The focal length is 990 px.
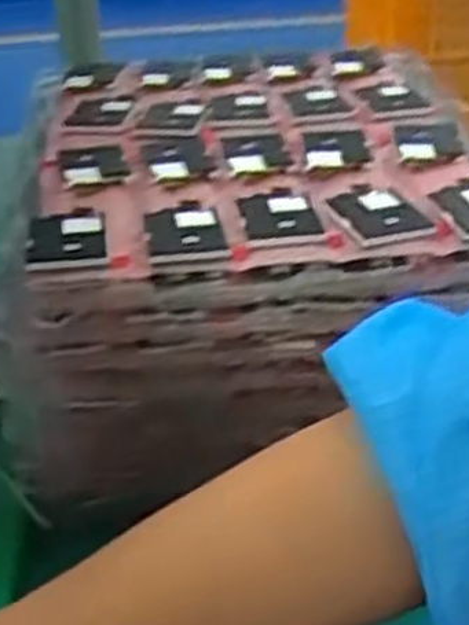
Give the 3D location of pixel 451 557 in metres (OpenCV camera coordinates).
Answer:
(0.066, 0.073, 0.290)

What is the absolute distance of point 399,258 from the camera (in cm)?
43.4

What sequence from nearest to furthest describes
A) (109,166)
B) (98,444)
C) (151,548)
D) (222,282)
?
1. (151,548)
2. (222,282)
3. (98,444)
4. (109,166)

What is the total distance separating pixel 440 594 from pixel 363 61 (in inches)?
16.96

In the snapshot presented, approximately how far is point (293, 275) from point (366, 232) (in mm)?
38

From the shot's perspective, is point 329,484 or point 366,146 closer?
point 329,484

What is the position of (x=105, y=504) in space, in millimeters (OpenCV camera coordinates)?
(-65, 96, 485)

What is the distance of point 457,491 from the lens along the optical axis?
28.8 centimetres

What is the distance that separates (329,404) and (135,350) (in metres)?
0.094

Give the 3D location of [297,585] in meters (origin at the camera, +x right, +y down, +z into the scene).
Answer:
(0.021, 0.092, 0.323)

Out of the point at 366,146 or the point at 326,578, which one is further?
the point at 366,146

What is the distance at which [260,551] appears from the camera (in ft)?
1.056

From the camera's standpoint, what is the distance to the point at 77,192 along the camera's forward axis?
498mm

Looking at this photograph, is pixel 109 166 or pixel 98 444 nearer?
pixel 98 444

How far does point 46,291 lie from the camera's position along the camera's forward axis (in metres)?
0.428

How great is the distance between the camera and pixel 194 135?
55.5 centimetres

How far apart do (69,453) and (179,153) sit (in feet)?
0.553

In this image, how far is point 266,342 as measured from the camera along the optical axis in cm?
44.7

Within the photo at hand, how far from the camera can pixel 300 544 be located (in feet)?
1.064

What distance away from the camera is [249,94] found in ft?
1.993

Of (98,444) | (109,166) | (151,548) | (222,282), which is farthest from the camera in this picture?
(109,166)

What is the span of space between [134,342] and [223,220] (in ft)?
0.224
